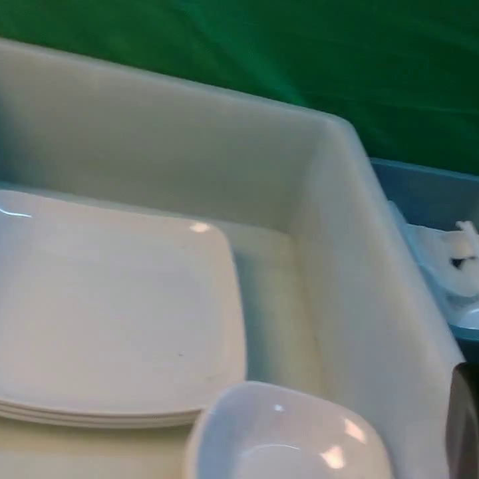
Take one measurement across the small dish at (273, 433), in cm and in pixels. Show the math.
Physical span ≈ 12.1 cm
Edge pixels: (193, 430), (374, 430)
Apparent span = 374 - 193 = 181 px
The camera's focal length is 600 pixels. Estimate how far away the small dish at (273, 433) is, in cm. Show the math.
Depth = focal length × physical span / apparent span = 600 × 12.1 / 181 = 40.1 cm
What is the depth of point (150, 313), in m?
0.50
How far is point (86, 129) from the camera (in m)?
0.58
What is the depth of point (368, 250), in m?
0.47
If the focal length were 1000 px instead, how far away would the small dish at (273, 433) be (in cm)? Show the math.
Depth = focal length × physical span / apparent span = 1000 × 12.1 / 181 = 66.9 cm
